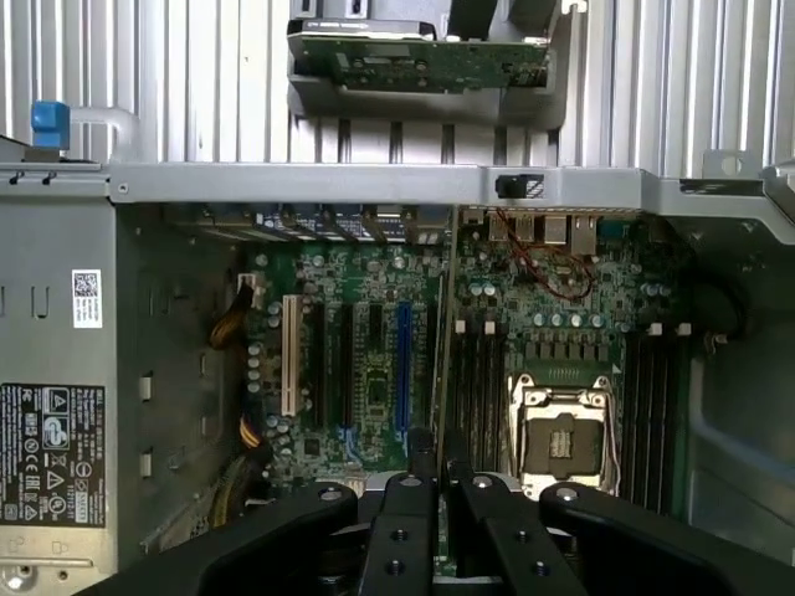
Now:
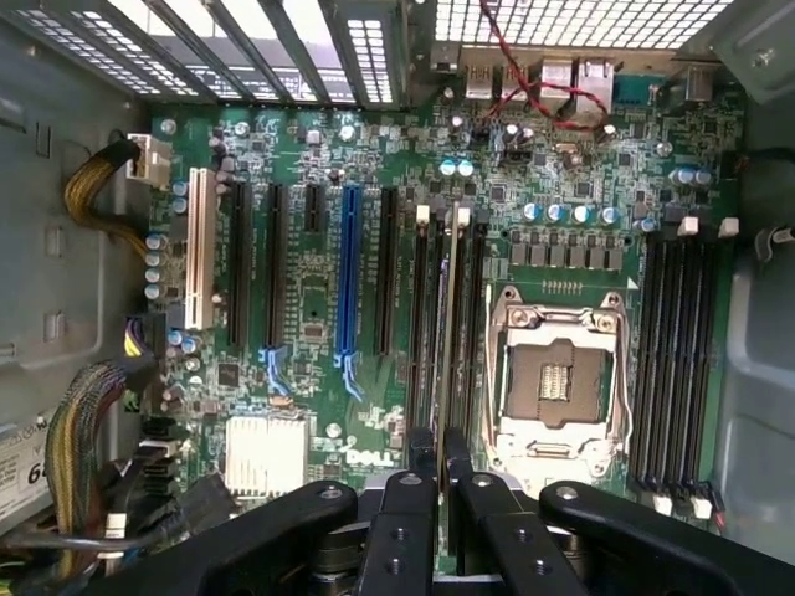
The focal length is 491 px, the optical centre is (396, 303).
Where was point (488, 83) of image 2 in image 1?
[505, 229]
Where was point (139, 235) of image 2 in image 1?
[243, 344]
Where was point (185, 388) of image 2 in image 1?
[278, 457]
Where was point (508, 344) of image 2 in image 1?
[525, 418]
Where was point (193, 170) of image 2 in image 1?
[285, 297]
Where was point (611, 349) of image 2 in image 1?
[602, 419]
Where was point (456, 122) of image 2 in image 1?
[482, 257]
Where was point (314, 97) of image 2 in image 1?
[374, 238]
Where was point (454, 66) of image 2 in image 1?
[481, 222]
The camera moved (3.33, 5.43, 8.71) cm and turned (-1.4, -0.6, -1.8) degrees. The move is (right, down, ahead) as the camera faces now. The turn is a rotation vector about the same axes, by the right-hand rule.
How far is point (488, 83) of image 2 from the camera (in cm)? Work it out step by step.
Match in image 1: (505, 229)
Lens distortion: small
Corrected for the turn = (505, 229) rotated by (1.4, 0.6, 1.8) degrees = (513, 220)
Shift in y = 220 - 83 = 137 px
Pixels from centre = 220 - 303 = -83 px
Depth = (focal length × move down - pixels from centre × move ahead) / shift = (491 × 5.43 - (-83) × 8.71) / 137 = (2666.13 - (-722.93)) / 137 = 3389.06 / 137 = 24.7 cm
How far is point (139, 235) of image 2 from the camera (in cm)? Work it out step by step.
Match in image 1: (243, 344)
Lens distortion: small
Corrected for the turn = (243, 344) rotated by (1.4, 0.6, 1.8) degrees = (248, 327)
Shift in x = 248 - 139 = 109 px
Pixels from centre = 248 - 396 = -148 px
Depth = (focal length × move right - pixels from centre × move ahead) / shift = (491 × 3.33 - (-148) × 8.71) / 109 = (1635.03 - (-1289.08)) / 109 = 2924.11 / 109 = 26.8 cm
